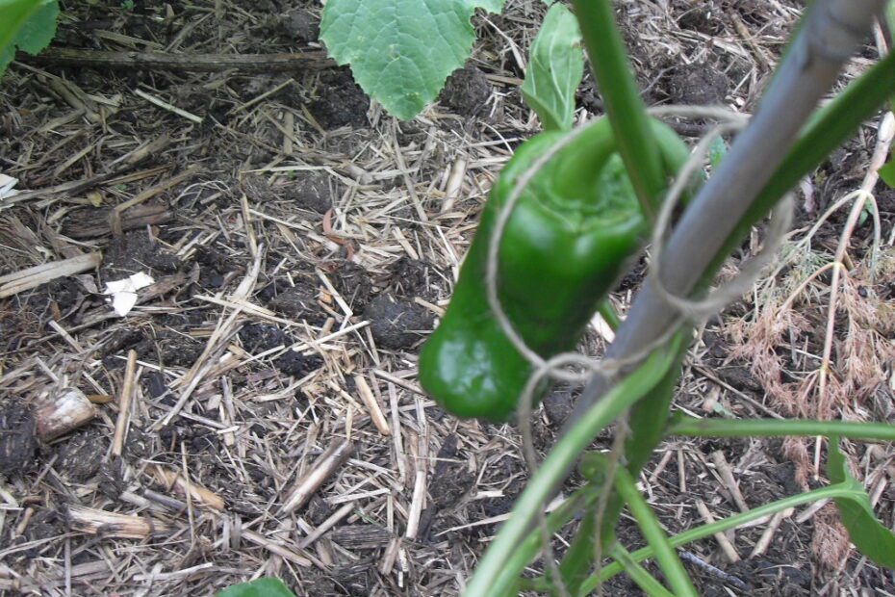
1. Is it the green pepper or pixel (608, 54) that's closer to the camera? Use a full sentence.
Looking at the green pepper and pixel (608, 54), the camera sits closer to pixel (608, 54).
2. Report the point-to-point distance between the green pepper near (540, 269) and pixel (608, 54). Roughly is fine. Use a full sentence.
A string stretched from the green pepper near (540, 269) to pixel (608, 54) would measure 8 centimetres.
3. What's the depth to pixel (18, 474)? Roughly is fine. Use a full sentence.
The picture puts pixel (18, 474) at a depth of 55 centimetres.
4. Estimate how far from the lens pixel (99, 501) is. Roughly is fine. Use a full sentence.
The z-distance from the camera to pixel (99, 501) is 55 centimetres.
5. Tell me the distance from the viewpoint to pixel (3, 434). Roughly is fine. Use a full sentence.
The depth of pixel (3, 434) is 55 centimetres.
